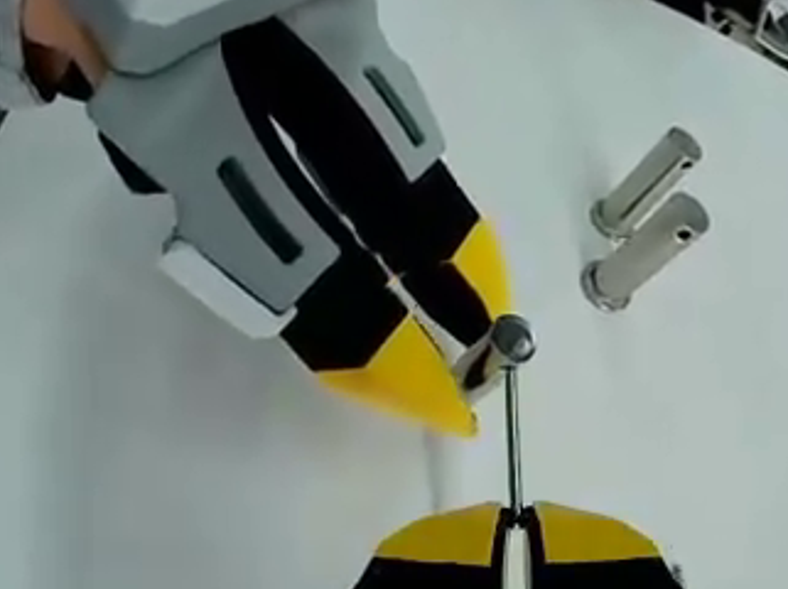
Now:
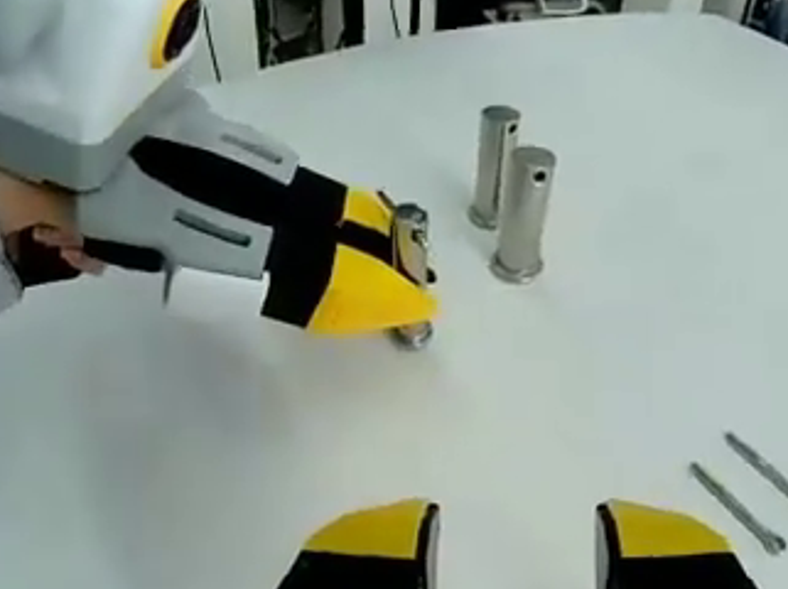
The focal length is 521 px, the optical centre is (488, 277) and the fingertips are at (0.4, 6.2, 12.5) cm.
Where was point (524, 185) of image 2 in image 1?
[665, 232]
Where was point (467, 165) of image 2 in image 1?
[618, 158]
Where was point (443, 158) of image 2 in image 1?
[602, 144]
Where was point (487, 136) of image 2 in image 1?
[658, 154]
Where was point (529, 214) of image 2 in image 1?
[651, 256]
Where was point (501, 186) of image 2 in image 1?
[642, 210]
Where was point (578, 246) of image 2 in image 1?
[669, 307]
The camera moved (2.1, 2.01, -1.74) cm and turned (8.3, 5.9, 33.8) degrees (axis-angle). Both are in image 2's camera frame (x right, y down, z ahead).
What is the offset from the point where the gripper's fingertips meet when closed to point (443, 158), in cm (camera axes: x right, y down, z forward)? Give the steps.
Same point in image 1: (602, 144)
Lens distortion: too large to triangulate
Depth by eye ≈ 33.5 cm
Right of the camera ≈ -3.0 cm
Down from the camera ≈ -7.8 cm
Offset = (right, down, depth) − fingertips = (-3.0, -7.8, 33.5) − (0.4, 6.2, 12.5) = (-3.4, -14.0, 21.0) cm
Would closing now pinch that exact spot? no
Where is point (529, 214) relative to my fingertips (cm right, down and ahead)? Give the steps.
Same point in image 1: (651, 256)
Lens distortion: too large to triangulate
Depth by eye ≈ 23.0 cm
Right of the camera = (x − centre x) × depth / focal length = (529 − 488) × 23.0 / 521 = 1.8 cm
Down from the camera = (y − centre y) × depth / focal length = (214 − 277) × 23.0 / 521 = -2.8 cm
Offset = (right, down, depth) − fingertips = (1.8, -2.8, 23.0) − (0.4, 6.2, 12.5) = (1.4, -9.0, 10.5) cm
Would closing now pinch that exact spot? no
